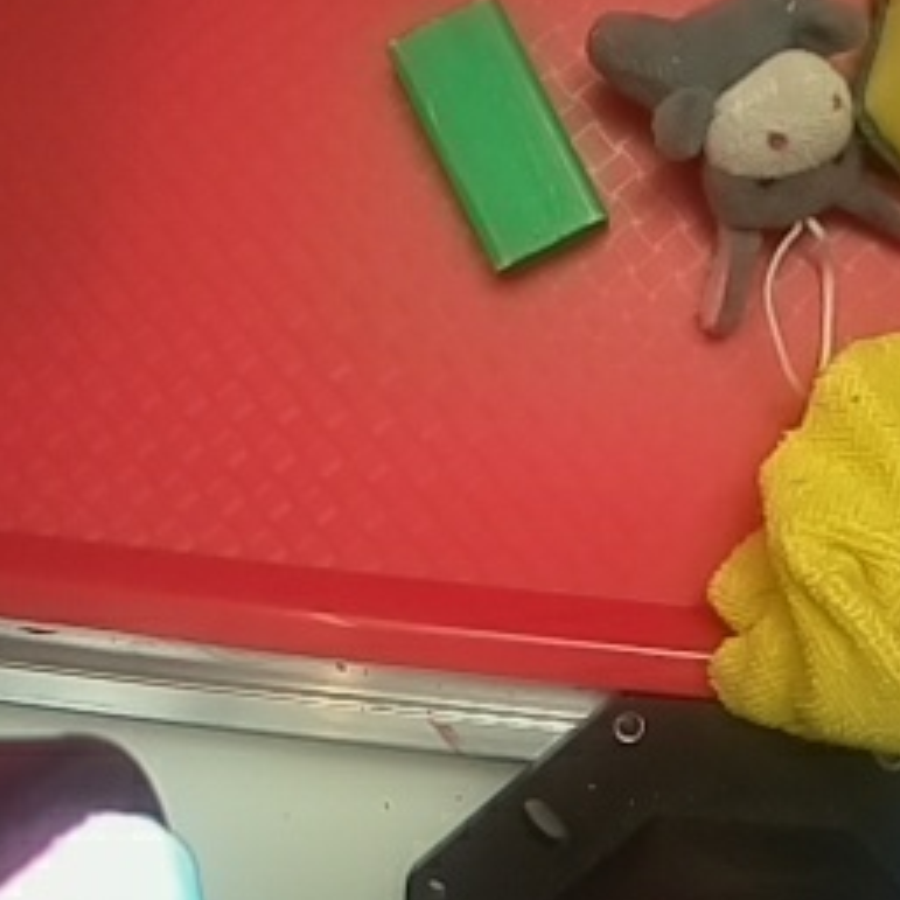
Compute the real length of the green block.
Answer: about 0.06 metres
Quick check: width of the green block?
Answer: about 0.03 metres
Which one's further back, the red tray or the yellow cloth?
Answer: the red tray
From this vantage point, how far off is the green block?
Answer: about 0.27 metres
